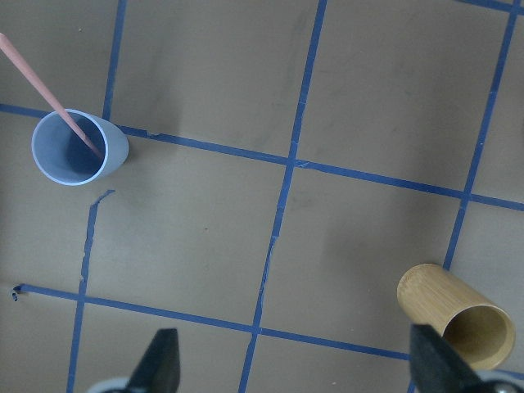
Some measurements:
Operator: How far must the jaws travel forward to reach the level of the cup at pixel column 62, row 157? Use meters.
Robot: 0.29
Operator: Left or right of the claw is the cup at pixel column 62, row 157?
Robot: left
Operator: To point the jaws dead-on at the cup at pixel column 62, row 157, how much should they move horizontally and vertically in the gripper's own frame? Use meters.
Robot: 0.24 left, 0.07 up
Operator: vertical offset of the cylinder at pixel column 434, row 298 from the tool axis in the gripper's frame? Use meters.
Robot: 0.09 down
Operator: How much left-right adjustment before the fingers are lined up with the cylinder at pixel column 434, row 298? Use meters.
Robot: 0.18 right
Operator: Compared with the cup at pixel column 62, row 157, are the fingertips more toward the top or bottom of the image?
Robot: bottom
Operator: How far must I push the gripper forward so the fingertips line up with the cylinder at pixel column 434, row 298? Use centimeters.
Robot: 27
